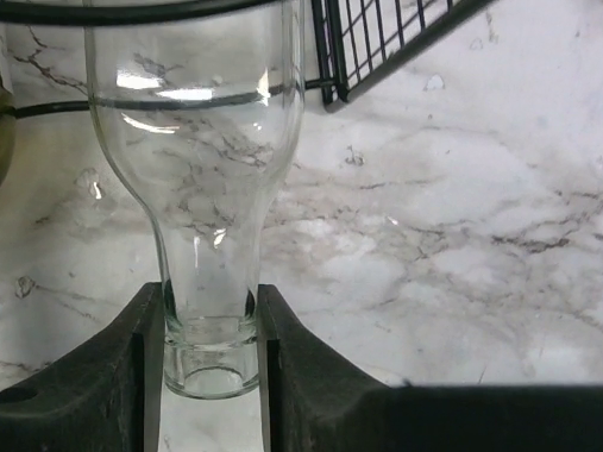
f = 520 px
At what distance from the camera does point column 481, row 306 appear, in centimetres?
Looks like 20.9 centimetres.
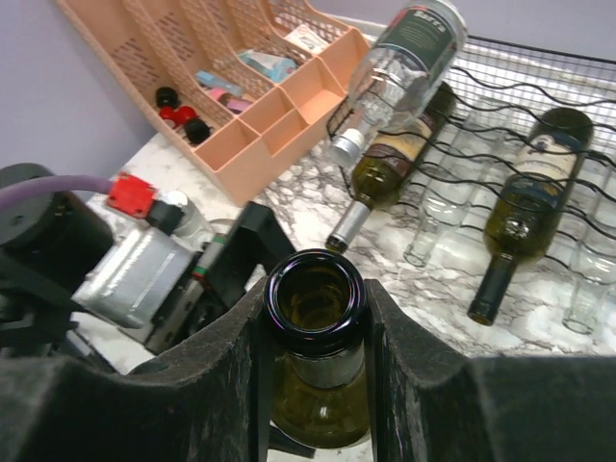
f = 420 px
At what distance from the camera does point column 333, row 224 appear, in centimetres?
Looks like 59.1 centimetres.
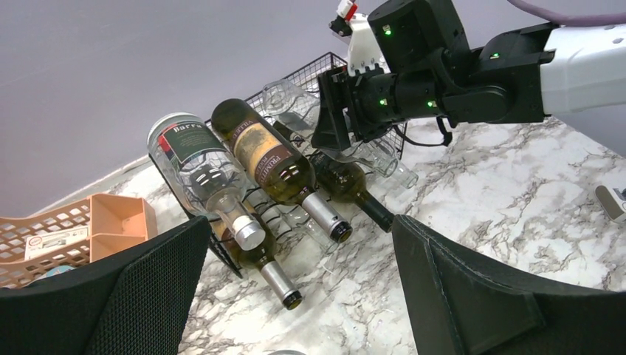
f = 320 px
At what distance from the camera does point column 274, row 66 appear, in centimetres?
Looks like 73.0 centimetres.
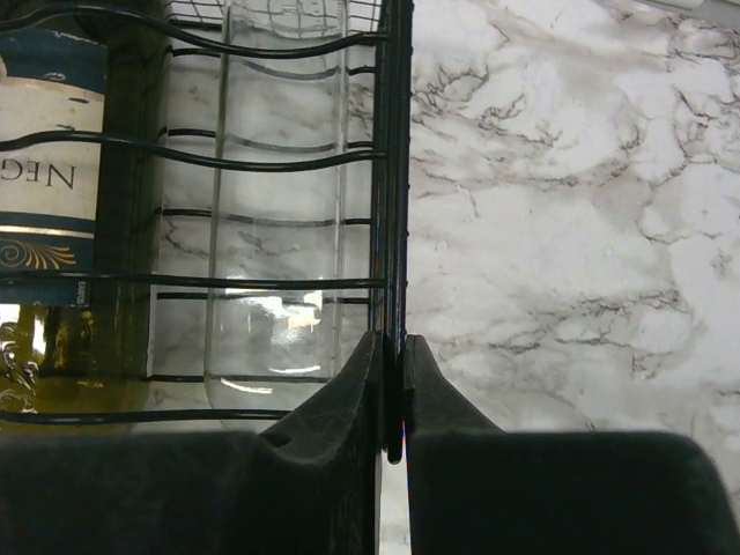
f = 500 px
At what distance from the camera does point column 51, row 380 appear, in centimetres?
Looks like 19.5 centimetres.
